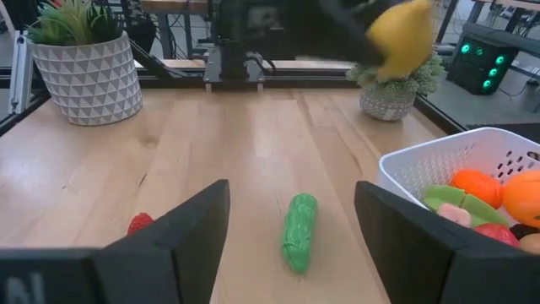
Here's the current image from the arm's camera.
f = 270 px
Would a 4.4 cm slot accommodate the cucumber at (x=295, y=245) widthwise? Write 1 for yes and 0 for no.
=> 1
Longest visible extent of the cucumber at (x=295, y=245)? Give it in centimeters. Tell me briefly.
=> Roughly 8.1 cm at its longest.
